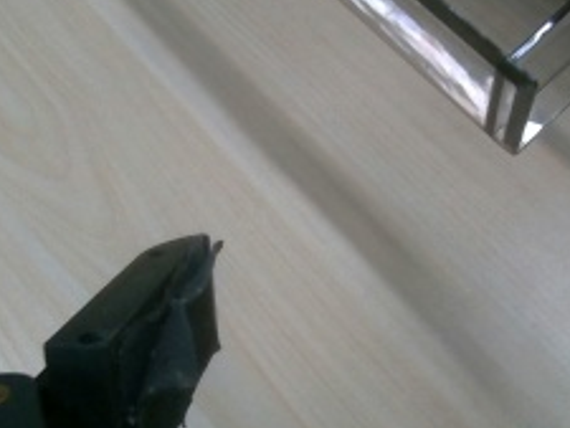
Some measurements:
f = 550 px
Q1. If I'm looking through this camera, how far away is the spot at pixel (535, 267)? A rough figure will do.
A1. It's about 16 cm away.

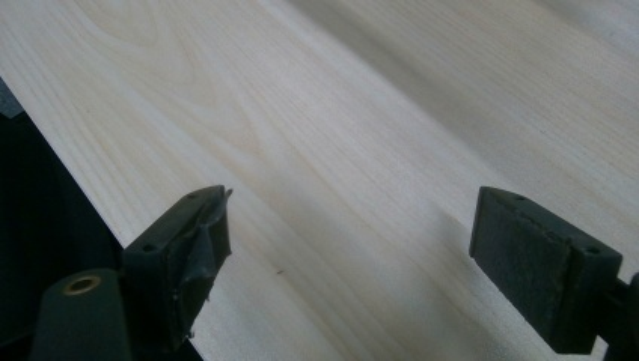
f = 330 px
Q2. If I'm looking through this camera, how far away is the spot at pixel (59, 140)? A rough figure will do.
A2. It's about 14 cm away.

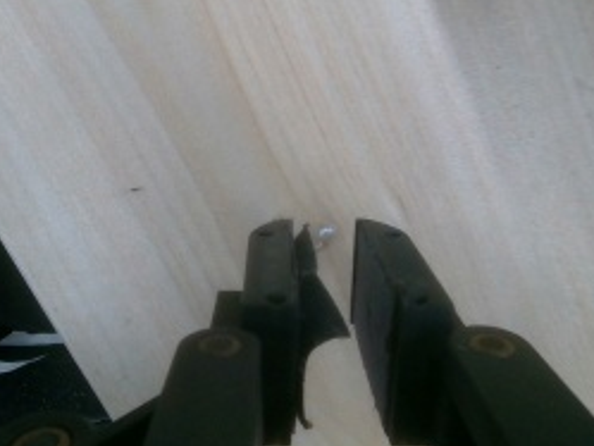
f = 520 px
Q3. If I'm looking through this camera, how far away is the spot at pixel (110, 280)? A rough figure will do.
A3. It's about 14 cm away.

